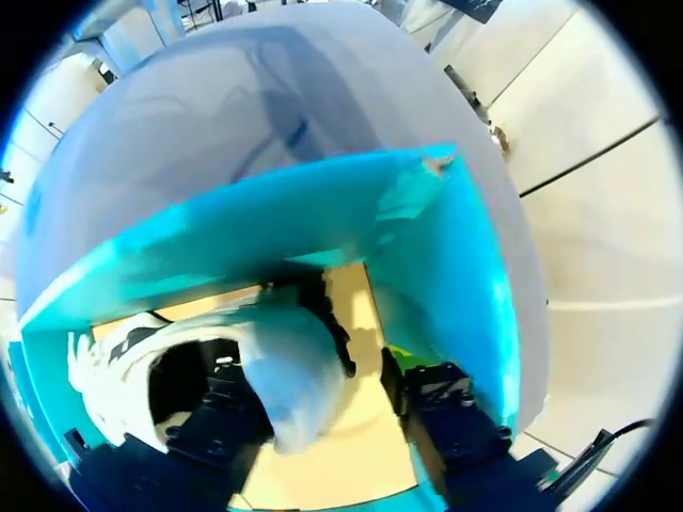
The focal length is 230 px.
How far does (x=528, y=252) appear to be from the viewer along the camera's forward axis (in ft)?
0.693

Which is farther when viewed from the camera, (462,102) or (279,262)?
(462,102)

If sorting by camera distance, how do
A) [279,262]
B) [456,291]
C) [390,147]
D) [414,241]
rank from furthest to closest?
[390,147] → [279,262] → [414,241] → [456,291]

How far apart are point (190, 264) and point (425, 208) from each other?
0.282 ft

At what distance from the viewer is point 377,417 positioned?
0.167 meters

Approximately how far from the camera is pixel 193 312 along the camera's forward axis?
16.5 centimetres

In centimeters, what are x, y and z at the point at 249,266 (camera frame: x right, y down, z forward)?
(-4.3, 0.2, 10.1)

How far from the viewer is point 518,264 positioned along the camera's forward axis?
0.207m

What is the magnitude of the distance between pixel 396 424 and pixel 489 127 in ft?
5.576

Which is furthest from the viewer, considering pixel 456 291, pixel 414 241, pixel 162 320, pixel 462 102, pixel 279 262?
pixel 462 102

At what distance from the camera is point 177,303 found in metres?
0.150

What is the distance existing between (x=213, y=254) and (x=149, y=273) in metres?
0.030

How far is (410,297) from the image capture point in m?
0.107

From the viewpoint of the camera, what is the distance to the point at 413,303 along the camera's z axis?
10.6cm

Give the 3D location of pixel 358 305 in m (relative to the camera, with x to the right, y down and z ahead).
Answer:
(0.015, 0.036, 0.180)

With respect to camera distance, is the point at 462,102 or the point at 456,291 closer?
the point at 456,291

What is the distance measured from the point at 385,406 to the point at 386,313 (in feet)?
0.309

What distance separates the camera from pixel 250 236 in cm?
6.4

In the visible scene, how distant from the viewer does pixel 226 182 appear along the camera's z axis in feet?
0.618

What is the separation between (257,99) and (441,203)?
26.0 cm

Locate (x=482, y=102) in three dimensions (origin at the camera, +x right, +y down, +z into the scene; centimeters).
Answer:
(103.2, -114.1, 107.4)

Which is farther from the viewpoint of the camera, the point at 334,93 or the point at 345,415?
the point at 334,93

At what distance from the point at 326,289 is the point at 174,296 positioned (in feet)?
0.376
